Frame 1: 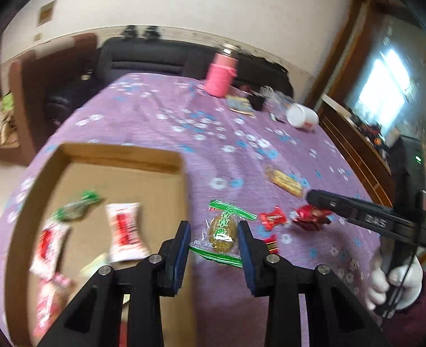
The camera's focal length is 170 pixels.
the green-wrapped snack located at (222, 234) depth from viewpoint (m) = 0.11
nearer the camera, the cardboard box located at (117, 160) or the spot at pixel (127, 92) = cardboard box located at (117, 160)
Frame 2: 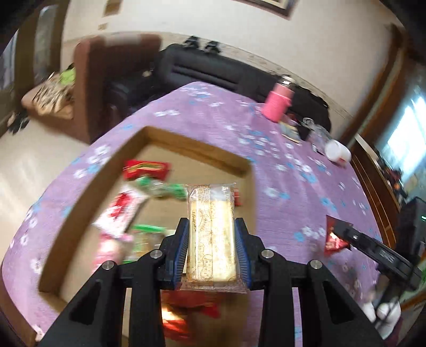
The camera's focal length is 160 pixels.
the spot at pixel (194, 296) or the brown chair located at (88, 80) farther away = brown chair located at (88, 80)
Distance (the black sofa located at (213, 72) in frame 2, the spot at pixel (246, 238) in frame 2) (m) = 1.52
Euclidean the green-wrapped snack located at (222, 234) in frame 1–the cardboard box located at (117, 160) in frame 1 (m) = 0.20
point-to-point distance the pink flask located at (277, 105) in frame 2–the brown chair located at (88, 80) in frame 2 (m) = 1.20
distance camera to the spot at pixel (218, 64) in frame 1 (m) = 0.47
